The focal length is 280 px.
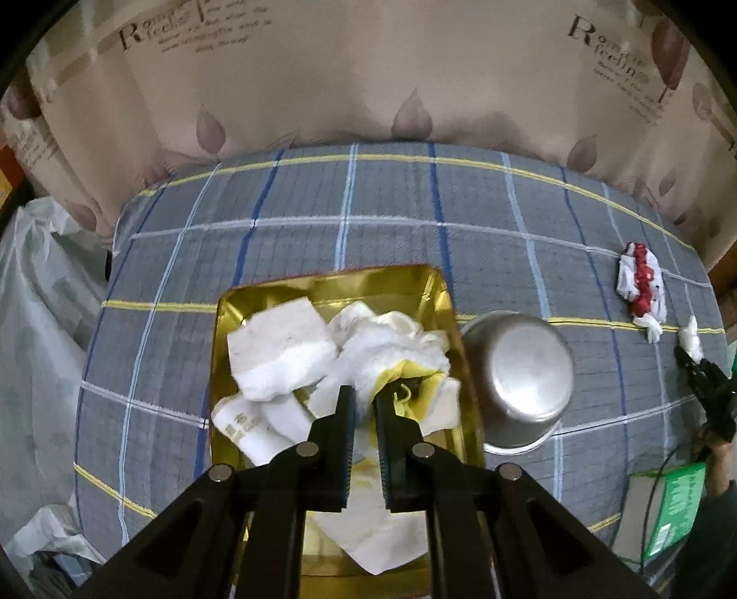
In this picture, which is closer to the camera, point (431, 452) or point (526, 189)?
point (431, 452)

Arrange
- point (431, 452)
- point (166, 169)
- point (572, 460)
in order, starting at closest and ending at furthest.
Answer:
point (431, 452)
point (572, 460)
point (166, 169)

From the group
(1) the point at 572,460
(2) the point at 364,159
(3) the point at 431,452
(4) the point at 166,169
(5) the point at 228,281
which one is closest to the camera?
(3) the point at 431,452

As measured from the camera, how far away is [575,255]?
0.269 metres

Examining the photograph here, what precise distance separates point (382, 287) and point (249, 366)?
0.122 meters

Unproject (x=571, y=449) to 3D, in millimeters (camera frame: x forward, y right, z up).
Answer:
(183, 188, -120)

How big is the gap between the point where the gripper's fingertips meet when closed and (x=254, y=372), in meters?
0.070

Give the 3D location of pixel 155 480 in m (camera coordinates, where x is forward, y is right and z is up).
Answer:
(0.176, -0.194, -0.153)

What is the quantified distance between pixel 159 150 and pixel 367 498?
1.741ft

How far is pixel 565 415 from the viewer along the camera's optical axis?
0.648ft

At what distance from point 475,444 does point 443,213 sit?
23.6 centimetres

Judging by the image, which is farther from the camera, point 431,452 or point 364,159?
point 364,159

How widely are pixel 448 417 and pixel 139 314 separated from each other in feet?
1.072

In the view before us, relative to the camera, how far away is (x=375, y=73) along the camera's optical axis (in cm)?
23.3

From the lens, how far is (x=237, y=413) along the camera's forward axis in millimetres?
158

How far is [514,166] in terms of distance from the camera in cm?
30.9

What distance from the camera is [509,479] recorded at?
5.8 centimetres

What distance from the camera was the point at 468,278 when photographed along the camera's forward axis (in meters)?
0.256

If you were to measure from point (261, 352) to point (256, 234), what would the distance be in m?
0.170

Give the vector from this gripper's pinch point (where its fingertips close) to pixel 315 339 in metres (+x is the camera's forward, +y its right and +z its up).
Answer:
(0.038, -0.029, 0.021)

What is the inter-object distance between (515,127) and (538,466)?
39.7 centimetres

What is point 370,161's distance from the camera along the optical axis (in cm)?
31.9

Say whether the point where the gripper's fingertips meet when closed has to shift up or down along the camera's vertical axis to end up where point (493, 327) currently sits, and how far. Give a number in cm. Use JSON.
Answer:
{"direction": "up", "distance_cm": 2.7}

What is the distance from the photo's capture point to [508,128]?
0.920ft

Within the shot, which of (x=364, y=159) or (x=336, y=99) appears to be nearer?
(x=336, y=99)

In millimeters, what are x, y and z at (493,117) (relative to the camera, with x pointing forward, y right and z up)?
(269, 168, 257)

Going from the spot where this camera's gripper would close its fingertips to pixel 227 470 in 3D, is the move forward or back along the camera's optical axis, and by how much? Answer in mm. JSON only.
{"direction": "back", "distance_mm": 68}
